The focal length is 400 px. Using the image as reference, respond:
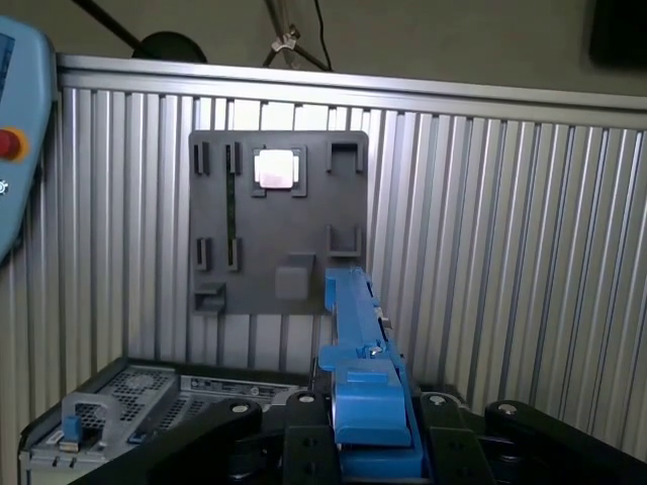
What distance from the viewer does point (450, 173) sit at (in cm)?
47.2

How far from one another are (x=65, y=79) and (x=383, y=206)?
39.6cm

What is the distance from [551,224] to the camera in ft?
1.566

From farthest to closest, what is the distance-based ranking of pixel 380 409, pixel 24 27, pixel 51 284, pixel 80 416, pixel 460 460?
pixel 51 284, pixel 24 27, pixel 80 416, pixel 380 409, pixel 460 460

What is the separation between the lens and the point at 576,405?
1.642ft

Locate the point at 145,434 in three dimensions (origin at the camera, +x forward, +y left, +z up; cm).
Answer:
(36.8, 16.5, -17.3)

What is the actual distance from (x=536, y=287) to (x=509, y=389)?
0.436 feet

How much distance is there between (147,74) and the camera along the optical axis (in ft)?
1.510

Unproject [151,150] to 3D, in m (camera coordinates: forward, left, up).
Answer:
(0.466, 0.201, 0.115)

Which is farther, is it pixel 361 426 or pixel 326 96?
pixel 326 96

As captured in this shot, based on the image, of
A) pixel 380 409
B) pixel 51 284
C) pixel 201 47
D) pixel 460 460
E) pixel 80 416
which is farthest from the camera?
pixel 201 47

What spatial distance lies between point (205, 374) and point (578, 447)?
452 millimetres

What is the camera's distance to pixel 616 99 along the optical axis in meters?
0.455

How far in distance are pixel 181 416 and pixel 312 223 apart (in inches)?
10.04

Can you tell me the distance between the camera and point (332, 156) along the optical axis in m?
0.457

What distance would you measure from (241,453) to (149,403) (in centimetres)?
36.9

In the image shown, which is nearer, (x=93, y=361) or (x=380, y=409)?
(x=380, y=409)

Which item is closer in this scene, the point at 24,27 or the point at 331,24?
the point at 24,27

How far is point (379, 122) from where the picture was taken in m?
0.464

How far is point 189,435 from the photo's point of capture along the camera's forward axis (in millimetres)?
93

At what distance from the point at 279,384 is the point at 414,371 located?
0.167 m

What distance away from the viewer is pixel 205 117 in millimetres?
464

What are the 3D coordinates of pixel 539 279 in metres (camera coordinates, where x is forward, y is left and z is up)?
(0.483, -0.263, -0.038)
